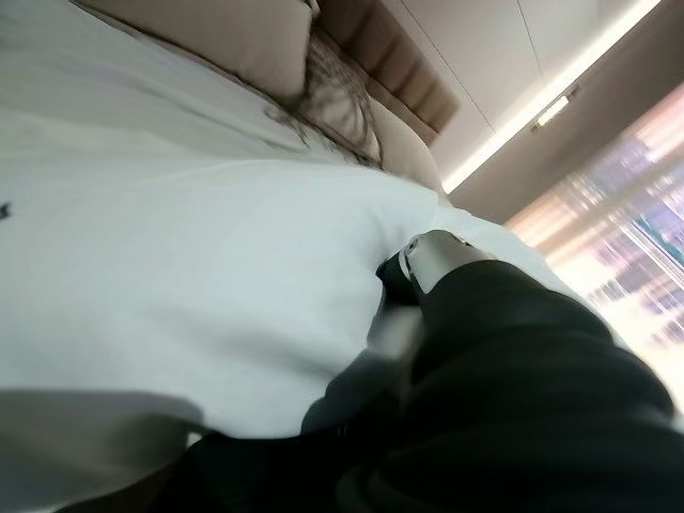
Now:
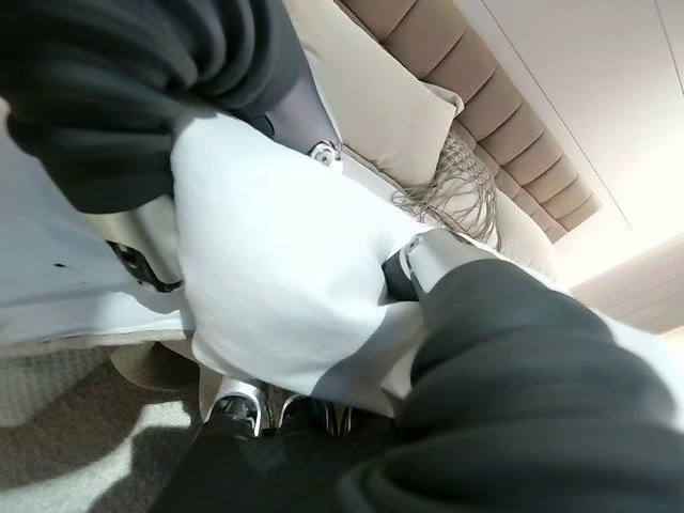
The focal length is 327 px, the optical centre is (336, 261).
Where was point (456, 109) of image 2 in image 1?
[311, 9]
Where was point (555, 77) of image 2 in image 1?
out of view
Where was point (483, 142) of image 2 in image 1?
[347, 47]
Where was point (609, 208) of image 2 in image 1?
[467, 105]
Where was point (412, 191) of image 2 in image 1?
[284, 103]
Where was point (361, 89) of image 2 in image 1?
out of view
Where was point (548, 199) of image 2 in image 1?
[417, 103]
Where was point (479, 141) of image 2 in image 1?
[342, 45]
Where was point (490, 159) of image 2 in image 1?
[356, 65]
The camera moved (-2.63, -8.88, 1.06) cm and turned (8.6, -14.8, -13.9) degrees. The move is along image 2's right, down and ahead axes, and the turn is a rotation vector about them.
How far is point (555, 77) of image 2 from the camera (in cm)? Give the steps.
Match in image 1: out of view, so can't triangulate
Estimated depth ≈ 130.3 cm
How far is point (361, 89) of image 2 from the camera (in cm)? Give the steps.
Match in image 1: out of view, so can't triangulate
Estimated depth ≈ 84.8 cm
